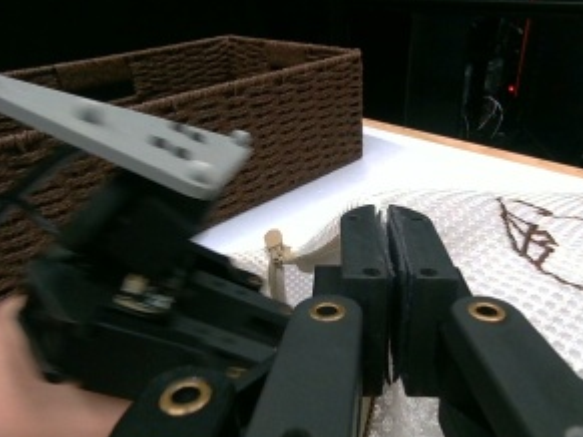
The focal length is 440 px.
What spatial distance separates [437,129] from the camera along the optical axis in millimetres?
1530

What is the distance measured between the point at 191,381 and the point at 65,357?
98 mm

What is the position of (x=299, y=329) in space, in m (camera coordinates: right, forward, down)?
(0.001, 0.068, 0.017)

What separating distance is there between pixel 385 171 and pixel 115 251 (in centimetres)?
36.2

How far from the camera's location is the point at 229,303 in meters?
0.179

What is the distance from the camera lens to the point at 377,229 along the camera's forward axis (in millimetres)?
100

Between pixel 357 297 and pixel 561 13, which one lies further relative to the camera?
pixel 561 13

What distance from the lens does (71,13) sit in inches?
32.29

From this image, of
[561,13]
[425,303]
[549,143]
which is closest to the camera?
[425,303]

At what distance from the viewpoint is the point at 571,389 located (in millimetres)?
50

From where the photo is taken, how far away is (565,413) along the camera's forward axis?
4.6 cm

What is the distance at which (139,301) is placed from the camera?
0.492 ft

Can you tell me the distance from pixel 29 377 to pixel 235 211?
0.274m

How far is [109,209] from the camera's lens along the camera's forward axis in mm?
142

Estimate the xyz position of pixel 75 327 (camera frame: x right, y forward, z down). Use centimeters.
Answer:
(-6.3, 13.6, 3.2)

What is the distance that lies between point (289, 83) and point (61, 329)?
1.047 feet

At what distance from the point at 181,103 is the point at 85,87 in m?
0.263

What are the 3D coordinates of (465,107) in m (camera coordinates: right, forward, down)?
(0.650, 1.560, -0.415)

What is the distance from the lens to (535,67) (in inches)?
59.75

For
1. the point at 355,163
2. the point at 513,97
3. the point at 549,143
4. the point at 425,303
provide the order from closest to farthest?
1. the point at 425,303
2. the point at 355,163
3. the point at 549,143
4. the point at 513,97

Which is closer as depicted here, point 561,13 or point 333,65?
point 333,65

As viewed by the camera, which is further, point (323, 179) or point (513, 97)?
point (513, 97)

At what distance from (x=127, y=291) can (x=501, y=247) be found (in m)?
0.266
